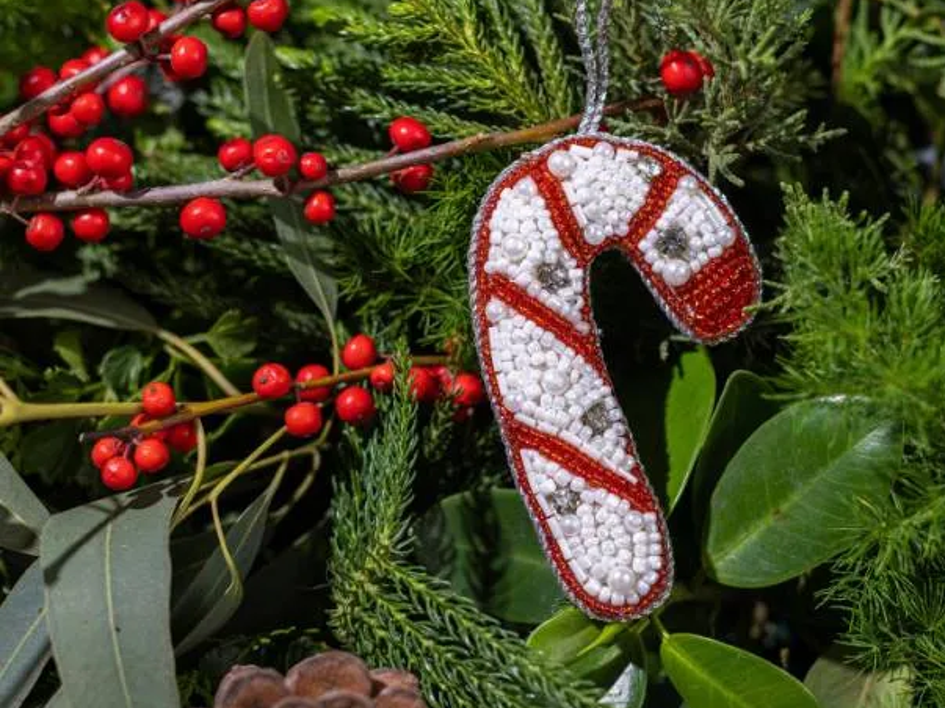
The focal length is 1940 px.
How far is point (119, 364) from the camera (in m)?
0.49
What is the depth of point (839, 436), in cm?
42.8
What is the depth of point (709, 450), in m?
0.45
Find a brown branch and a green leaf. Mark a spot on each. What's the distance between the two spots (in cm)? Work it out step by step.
Brown branch: at (311, 185), depth ≈ 44.9 cm
Green leaf: at (115, 628), depth ≈ 41.8 cm
Gap across the image ≈ 10.6 cm
Depth gap = 44.9 − 41.8 = 3.1 cm
Distance = √(gap across the image² + depth gap²) = √(10.6² + 3.1²) = 11.0 cm
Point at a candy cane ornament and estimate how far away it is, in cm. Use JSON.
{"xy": [568, 350], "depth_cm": 44.0}
